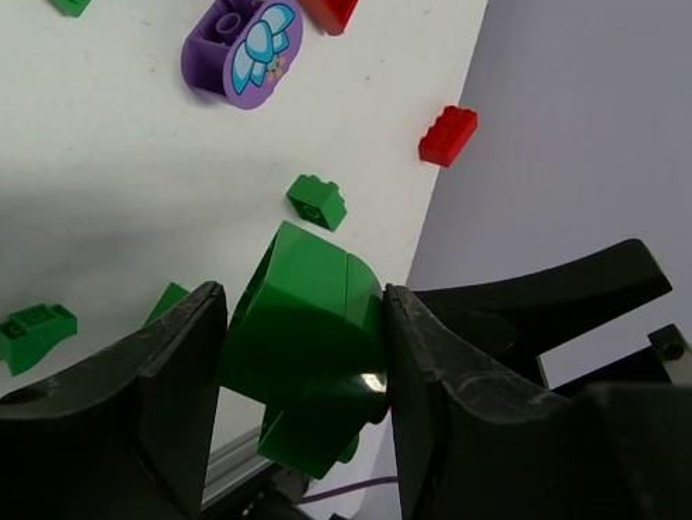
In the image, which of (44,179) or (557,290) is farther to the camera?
(44,179)

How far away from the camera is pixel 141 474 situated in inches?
3.15

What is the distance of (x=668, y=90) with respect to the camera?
52.9 cm

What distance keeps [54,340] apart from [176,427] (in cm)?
18.5

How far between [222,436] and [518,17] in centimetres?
51.2

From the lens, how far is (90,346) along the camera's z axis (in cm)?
29.0

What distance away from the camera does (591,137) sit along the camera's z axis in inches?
22.41

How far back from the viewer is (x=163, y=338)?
0.101 meters

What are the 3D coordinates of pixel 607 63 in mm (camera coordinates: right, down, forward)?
(262, -197, 551)

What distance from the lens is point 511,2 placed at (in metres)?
0.586

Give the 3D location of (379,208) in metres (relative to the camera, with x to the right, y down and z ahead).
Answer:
(0.031, -0.048, 0.515)

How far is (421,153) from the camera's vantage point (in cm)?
53.8

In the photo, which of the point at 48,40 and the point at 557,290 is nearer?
the point at 557,290

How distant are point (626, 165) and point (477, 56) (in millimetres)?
196

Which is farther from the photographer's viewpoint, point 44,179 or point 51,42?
point 44,179

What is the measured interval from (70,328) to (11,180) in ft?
0.245

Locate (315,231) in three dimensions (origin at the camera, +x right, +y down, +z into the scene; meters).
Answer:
(-0.024, -0.023, 0.433)

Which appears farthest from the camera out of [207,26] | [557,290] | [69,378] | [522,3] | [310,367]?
[522,3]

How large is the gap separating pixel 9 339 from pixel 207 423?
165 mm

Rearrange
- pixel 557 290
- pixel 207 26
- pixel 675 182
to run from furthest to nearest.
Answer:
pixel 675 182
pixel 207 26
pixel 557 290

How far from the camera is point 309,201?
0.376m

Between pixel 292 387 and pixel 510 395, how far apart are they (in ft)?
0.224

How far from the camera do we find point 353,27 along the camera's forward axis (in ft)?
1.233
